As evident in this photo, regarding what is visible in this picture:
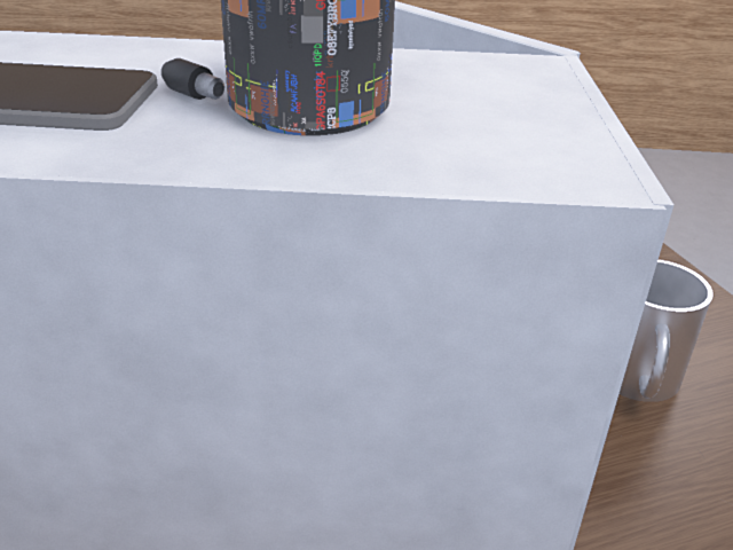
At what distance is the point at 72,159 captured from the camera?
1.106 ft

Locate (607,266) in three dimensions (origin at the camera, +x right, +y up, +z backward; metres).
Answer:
(0.107, 0.004, -0.333)

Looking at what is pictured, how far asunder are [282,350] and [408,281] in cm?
7.3

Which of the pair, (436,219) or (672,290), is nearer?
(436,219)

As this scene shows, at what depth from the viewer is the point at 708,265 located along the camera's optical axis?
2622mm

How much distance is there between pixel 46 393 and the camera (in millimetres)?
388

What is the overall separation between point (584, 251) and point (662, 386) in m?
0.373

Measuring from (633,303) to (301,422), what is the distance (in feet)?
0.578

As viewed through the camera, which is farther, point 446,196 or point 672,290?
point 672,290

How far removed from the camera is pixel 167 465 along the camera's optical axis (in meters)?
0.414

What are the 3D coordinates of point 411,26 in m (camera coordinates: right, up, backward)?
(0.035, 0.194, -0.584)

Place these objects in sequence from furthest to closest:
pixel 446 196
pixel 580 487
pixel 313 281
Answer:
pixel 580 487 → pixel 313 281 → pixel 446 196

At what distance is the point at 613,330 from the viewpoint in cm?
35.2

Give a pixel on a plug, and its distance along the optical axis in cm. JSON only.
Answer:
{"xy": [191, 79], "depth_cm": 39.5}

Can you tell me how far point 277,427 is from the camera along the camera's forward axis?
39.5 cm

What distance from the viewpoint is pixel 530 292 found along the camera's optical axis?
342 mm

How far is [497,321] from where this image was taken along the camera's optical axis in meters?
0.352

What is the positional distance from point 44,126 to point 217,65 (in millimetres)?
123
